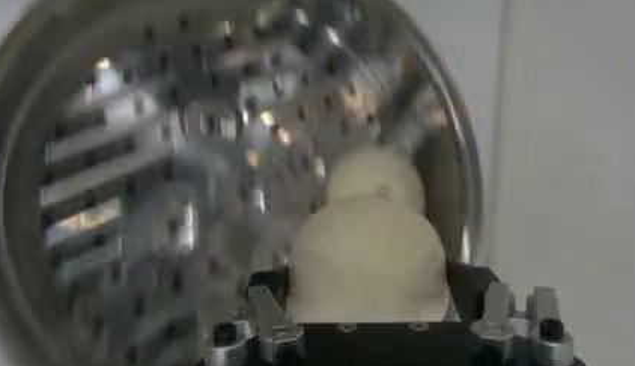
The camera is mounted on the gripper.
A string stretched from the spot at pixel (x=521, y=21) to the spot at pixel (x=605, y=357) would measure 42.7 cm.
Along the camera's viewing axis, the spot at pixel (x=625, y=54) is 46.6 cm out.
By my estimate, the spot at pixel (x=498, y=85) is 64.1 cm from the camera.
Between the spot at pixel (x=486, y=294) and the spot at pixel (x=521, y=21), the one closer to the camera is the spot at pixel (x=486, y=294).
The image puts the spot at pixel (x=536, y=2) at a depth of 61.4 cm.
